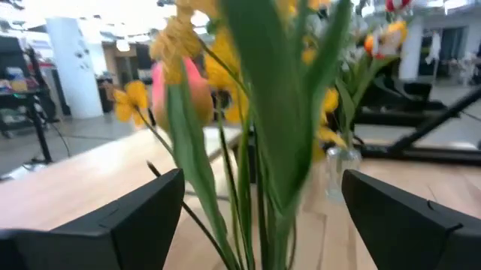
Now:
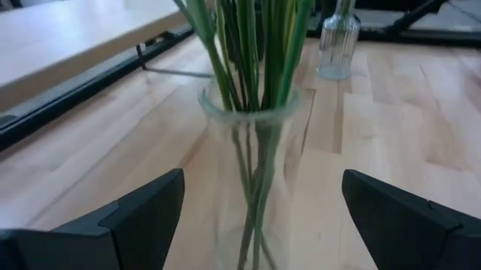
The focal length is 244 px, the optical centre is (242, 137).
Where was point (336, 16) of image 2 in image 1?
[337, 147]
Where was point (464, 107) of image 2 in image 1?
out of view
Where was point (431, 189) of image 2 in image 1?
out of view
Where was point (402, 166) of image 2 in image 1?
out of view
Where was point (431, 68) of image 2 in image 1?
[440, 188]
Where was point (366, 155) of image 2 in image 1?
out of view
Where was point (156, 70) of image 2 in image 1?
hidden
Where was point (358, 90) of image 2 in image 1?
hidden
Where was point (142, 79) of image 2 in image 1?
hidden
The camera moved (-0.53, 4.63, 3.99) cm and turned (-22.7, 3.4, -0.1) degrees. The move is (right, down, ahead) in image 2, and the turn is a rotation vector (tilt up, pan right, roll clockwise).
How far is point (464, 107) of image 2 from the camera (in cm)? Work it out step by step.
Match in image 1: out of view, so can't triangulate
Depth ≈ 40.2 cm
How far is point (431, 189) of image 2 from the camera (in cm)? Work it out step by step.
Match in image 1: out of view, so can't triangulate
Depth ≈ 25.9 cm
